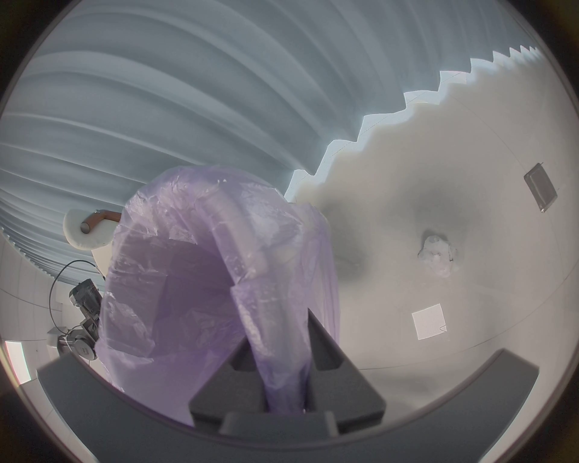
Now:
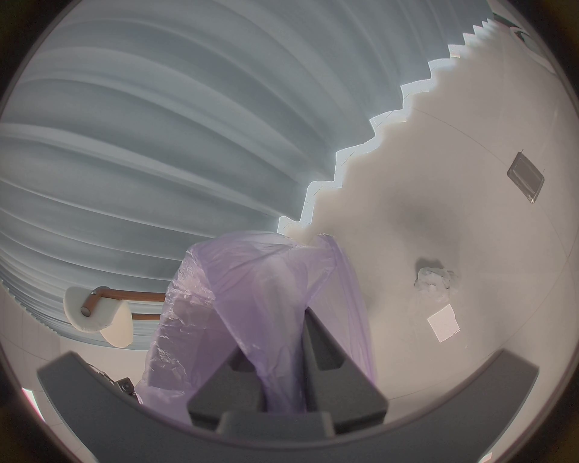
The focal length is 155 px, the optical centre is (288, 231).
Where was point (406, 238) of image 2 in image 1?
[418, 208]
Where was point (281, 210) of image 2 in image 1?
[299, 160]
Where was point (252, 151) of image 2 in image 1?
[282, 95]
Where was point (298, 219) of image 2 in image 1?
[313, 173]
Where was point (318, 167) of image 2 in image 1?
[344, 126]
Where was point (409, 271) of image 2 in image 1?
[415, 240]
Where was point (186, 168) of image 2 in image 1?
[215, 95]
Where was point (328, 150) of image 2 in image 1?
[357, 111]
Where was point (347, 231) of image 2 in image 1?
[361, 192]
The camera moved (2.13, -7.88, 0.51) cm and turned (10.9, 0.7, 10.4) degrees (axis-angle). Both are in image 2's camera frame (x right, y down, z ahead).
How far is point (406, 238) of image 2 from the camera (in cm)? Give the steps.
In image 1: (418, 208)
Lens distortion: too large to triangulate
Estimated depth ≈ 37.0 cm
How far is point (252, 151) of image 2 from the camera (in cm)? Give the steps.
In image 1: (282, 95)
Lens distortion: too large to triangulate
Estimated depth ≈ 45.1 cm
